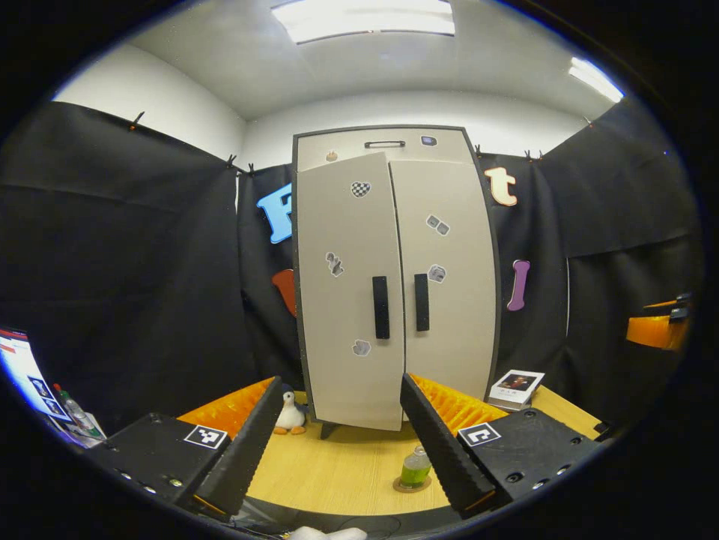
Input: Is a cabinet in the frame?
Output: yep
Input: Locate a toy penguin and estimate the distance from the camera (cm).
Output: (290, 415), 66.2 cm
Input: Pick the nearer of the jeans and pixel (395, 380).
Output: not visible
